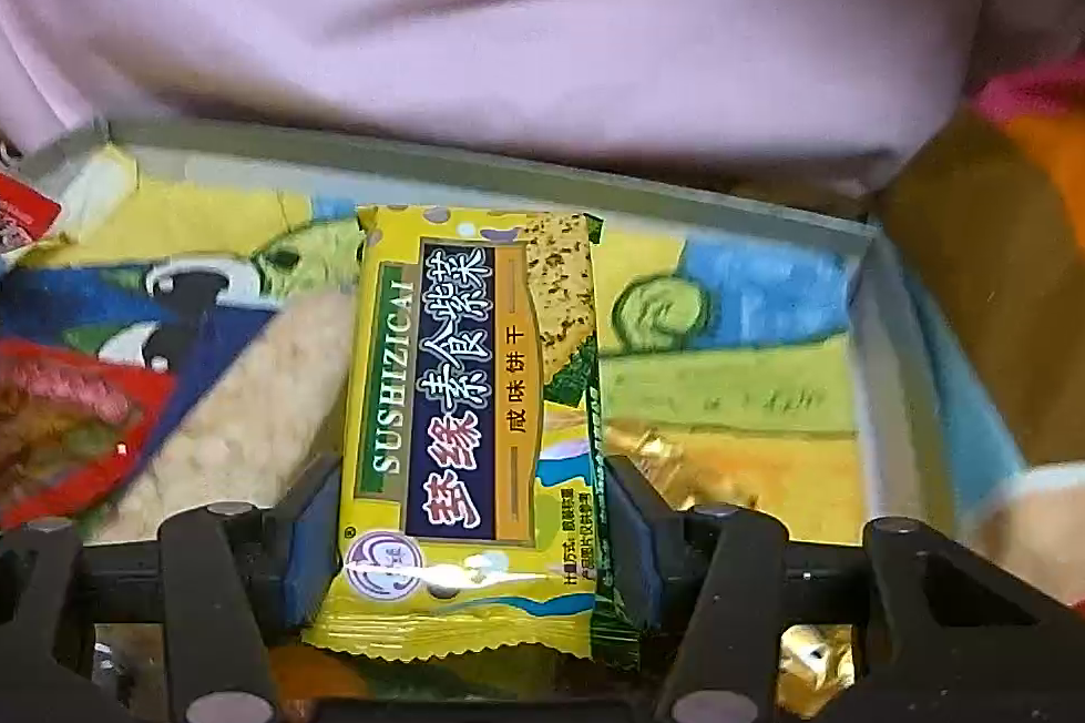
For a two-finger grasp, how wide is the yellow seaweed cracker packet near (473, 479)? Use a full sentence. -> A grasp on the yellow seaweed cracker packet near (473, 479) requires a jaw opening of about 4.3 cm.
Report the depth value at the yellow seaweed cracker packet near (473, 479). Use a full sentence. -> The range from the camera to the yellow seaweed cracker packet near (473, 479) is 13.5 cm.
